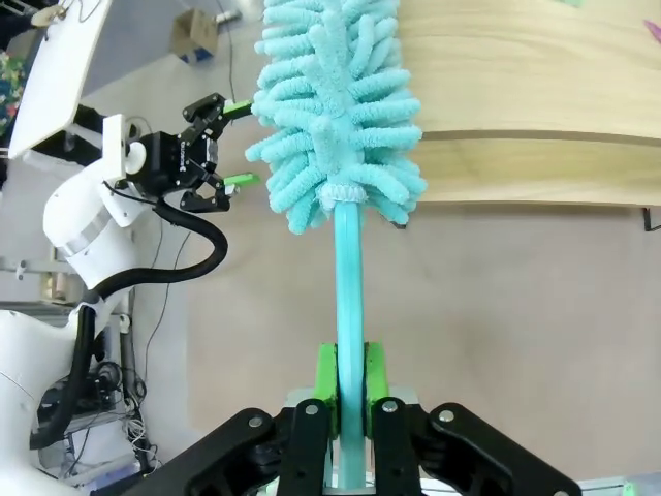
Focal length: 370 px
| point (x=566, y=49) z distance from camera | 17.6 centimetres |
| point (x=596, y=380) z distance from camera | 42.9 centimetres |
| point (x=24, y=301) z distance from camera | 211.4 centimetres |
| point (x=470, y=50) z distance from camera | 19.8 centimetres |
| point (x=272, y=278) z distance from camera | 62.2 centimetres |
